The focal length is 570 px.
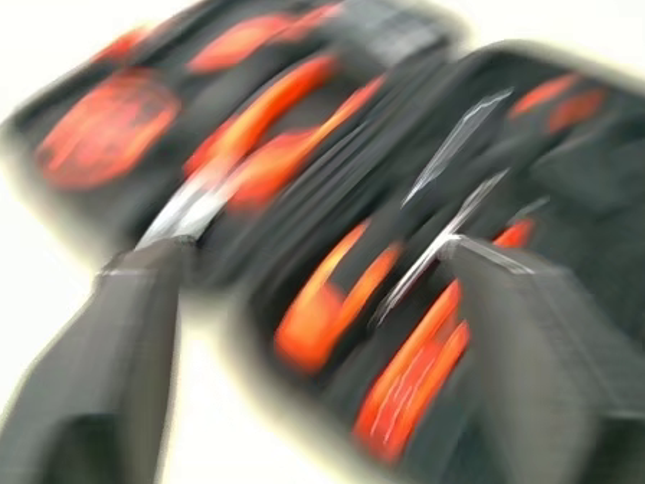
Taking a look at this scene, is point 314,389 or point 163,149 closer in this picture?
point 314,389

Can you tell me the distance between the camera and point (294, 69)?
0.971 ft

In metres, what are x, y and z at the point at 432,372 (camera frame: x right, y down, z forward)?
(0.036, 0.043, 0.194)

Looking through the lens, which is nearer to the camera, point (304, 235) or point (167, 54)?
point (304, 235)

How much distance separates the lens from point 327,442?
0.620ft

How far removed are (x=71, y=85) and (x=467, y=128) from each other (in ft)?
0.64

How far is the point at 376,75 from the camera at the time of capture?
0.978 ft

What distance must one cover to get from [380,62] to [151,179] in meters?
0.14

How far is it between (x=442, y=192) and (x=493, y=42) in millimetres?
164

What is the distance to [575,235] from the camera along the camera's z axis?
24.8cm

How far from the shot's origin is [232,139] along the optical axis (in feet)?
0.83

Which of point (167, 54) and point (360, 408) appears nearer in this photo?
point (360, 408)

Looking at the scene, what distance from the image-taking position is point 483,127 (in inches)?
11.41

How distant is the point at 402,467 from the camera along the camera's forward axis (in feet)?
0.57

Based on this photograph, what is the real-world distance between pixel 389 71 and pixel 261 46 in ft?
0.23

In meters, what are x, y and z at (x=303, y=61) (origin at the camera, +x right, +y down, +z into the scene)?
(-0.011, -0.097, 0.303)

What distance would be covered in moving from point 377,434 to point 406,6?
26.1cm

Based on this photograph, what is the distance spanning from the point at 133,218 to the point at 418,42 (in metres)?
0.19

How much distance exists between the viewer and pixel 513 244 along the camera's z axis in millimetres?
233

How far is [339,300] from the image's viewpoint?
20.7cm

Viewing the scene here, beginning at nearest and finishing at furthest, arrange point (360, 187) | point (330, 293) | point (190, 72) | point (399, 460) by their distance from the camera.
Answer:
1. point (399, 460)
2. point (330, 293)
3. point (360, 187)
4. point (190, 72)

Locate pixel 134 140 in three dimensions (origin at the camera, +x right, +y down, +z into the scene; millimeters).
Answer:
(-85, -46, 249)

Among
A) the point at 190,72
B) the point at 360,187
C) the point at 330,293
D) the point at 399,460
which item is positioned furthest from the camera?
the point at 190,72
